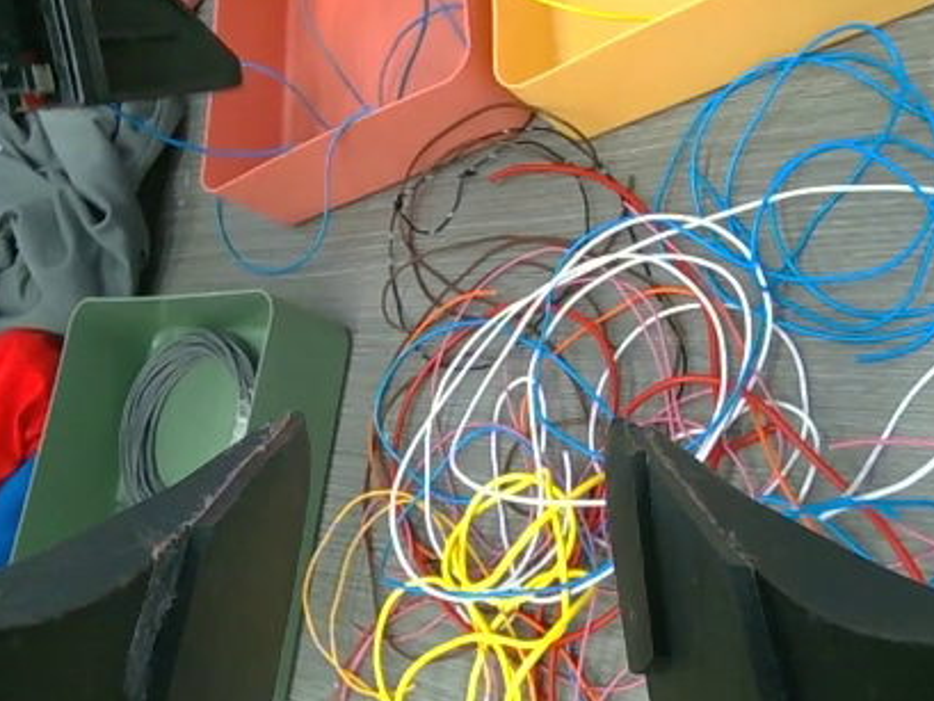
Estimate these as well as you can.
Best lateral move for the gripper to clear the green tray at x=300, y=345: right.
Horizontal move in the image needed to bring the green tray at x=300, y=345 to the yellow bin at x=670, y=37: right.
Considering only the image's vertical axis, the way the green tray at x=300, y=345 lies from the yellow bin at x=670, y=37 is down.
